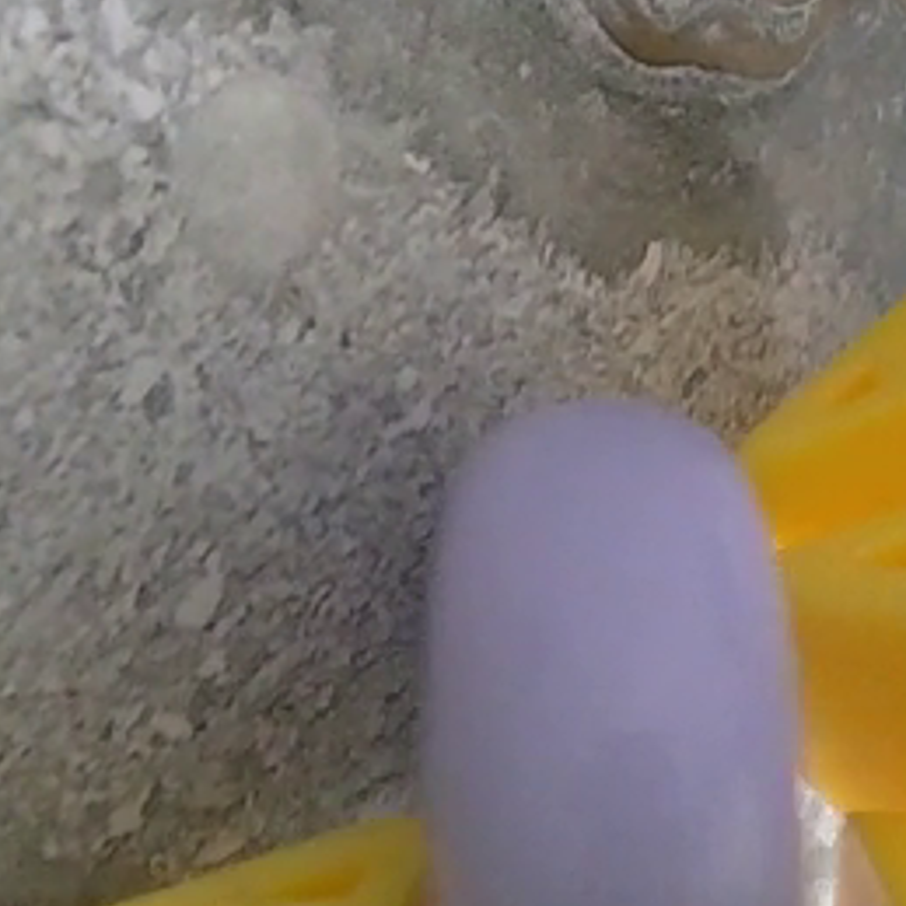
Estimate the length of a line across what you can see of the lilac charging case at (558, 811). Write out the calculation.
Actual span ~ 1.9 cm
Endpoints: (425, 822), (798, 792)
Span in the image = sqrt((798 - 425)**2 + (822 - 792)**2) = 374 px
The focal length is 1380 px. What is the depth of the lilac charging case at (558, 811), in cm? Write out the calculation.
Distance from the camera = focal length * actual span / span in the image = 1380 * 1.9 / 374 = 7.0 cm
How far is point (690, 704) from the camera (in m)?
0.067
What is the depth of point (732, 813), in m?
0.066
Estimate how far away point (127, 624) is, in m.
0.082
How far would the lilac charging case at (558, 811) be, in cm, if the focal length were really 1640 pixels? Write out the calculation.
Distance from the camera = focal length * actual span / span in the image = 1640 * 1.9 / 374 = 8.3 cm
